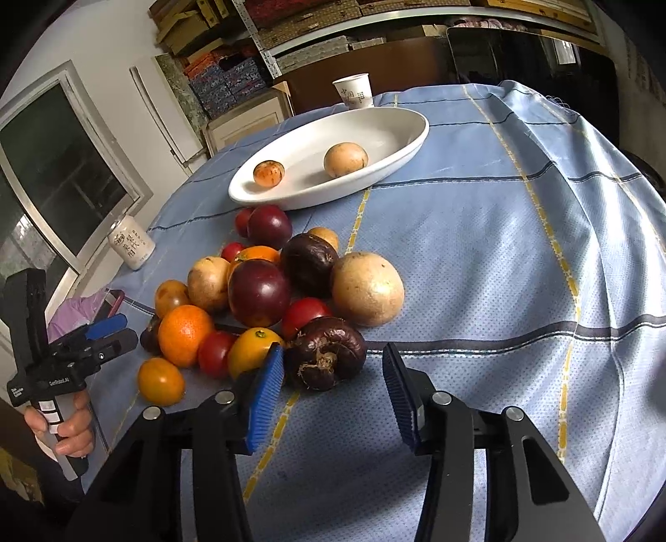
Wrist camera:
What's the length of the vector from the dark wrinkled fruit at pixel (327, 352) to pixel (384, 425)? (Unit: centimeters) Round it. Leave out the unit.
5
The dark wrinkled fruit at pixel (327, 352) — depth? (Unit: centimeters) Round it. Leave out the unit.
12
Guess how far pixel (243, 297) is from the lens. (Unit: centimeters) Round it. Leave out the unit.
13
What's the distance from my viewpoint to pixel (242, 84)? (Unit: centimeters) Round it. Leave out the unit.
113
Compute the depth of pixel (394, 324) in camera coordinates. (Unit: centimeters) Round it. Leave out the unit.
15
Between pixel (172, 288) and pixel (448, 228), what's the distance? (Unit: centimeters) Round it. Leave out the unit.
23
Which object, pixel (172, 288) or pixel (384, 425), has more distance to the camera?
pixel (172, 288)
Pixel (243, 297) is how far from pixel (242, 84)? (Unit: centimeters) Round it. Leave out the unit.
167
